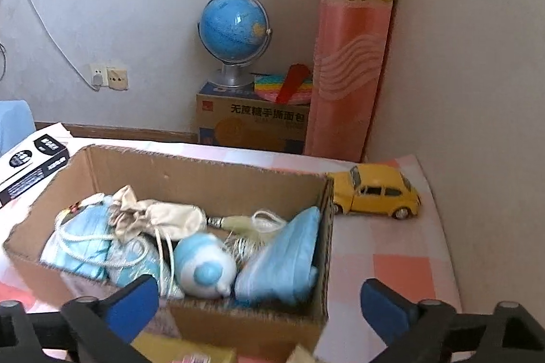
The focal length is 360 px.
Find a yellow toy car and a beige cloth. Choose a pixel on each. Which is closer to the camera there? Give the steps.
Yellow toy car: pixel (375, 189), depth ≈ 33.5 cm
Beige cloth: pixel (172, 221), depth ≈ 27.0 cm
Depths: 27.0 < 33.5
Closer: beige cloth
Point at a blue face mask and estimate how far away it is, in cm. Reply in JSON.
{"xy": [282, 271], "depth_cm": 23.5}
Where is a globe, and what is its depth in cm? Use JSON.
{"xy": [234, 27], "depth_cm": 88.5}
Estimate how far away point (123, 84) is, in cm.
124.9
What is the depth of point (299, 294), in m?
0.228
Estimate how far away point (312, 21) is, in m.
1.024
